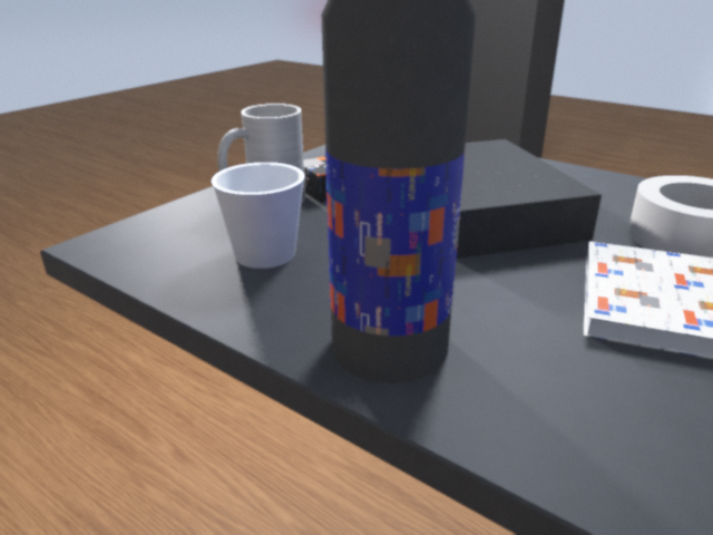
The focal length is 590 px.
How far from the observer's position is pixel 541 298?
50.6 centimetres

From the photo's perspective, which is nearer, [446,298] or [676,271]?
[446,298]

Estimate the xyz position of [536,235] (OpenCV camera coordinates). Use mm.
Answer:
(179, -32, 583)

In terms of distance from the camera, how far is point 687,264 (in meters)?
0.520

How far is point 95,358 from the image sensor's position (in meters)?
1.751

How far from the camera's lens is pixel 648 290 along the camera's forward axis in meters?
0.481

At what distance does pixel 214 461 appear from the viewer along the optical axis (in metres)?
1.393

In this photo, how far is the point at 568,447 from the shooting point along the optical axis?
13.95 inches

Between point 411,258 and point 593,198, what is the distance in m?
0.302

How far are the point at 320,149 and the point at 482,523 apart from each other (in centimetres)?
86.2

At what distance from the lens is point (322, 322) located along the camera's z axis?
18.69 inches

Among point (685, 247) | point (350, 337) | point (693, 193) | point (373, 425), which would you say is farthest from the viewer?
point (693, 193)

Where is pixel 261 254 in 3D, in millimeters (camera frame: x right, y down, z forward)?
(-89, -12, 547)

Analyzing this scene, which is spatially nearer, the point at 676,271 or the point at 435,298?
the point at 435,298

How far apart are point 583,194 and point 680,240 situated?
3.84 inches

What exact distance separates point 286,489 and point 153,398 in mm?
501

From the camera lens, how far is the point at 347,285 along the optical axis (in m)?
0.386
